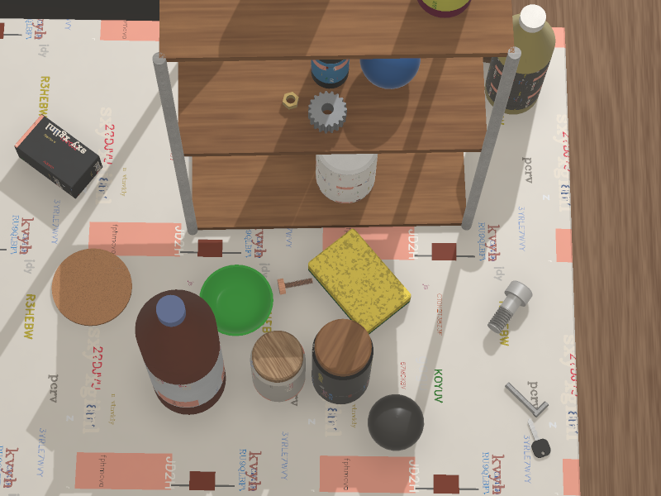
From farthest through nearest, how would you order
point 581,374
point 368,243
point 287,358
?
1. point 581,374
2. point 368,243
3. point 287,358

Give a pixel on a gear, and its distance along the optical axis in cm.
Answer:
(324,105), 190.0 cm

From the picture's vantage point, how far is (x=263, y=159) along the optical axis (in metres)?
2.169

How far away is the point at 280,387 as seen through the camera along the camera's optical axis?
2005 mm

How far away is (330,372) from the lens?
1.951 m

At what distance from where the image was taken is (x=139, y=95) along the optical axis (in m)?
2.202

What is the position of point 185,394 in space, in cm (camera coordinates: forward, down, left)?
(197.6, 16.7, 16.5)

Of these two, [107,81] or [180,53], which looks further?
[107,81]

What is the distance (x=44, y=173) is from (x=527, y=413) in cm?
66.4

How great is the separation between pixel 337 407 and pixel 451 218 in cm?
27.7

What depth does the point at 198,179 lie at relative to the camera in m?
2.159

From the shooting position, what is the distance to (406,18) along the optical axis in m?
1.670

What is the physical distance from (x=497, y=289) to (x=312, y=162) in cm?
28.0

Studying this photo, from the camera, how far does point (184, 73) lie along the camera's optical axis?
1.926m

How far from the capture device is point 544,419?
6.830 ft

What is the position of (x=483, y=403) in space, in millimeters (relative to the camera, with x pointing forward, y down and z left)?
(2087, 187, -184)

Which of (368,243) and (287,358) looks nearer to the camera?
(287,358)

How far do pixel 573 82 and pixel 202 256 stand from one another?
3.737 ft

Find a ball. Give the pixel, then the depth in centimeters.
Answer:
(396, 422), 201.1 centimeters
